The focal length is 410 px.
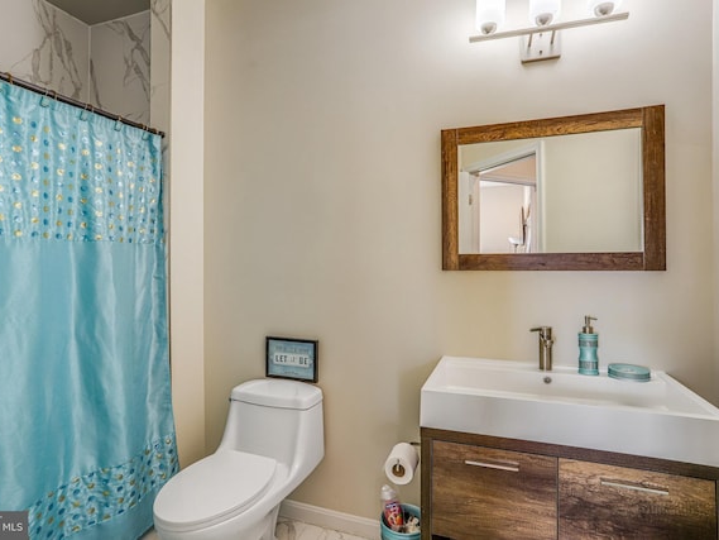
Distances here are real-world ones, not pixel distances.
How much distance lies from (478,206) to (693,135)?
2.42 feet

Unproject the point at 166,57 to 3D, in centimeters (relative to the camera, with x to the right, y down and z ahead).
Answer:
(-95, -104, 198)

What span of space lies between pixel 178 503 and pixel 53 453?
20.2 inches

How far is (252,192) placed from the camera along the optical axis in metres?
2.04

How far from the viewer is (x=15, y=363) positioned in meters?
1.32

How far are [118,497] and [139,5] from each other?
256 cm

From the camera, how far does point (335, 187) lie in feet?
6.18

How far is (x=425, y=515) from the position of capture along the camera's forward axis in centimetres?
135

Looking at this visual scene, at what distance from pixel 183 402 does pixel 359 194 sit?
1.36 m

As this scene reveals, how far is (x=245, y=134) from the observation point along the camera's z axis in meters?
2.06

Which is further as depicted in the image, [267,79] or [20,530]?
[267,79]

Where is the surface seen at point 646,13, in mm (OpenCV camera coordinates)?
(1025, -919, 1503)

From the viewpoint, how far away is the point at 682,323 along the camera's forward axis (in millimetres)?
1482

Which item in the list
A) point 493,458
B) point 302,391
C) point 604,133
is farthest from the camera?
point 302,391

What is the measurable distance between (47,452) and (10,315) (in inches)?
20.0

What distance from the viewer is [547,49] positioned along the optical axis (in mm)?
1583

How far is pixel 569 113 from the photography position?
1584mm

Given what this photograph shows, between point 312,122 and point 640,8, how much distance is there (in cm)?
132

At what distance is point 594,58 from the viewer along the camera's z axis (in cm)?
155

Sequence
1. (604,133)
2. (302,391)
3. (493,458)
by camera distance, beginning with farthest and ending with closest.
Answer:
(302,391)
(604,133)
(493,458)

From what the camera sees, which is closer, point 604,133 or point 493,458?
point 493,458

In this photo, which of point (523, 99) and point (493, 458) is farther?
point (523, 99)

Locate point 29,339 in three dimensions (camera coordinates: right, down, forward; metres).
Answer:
(-1.13, 0.24, 1.36)
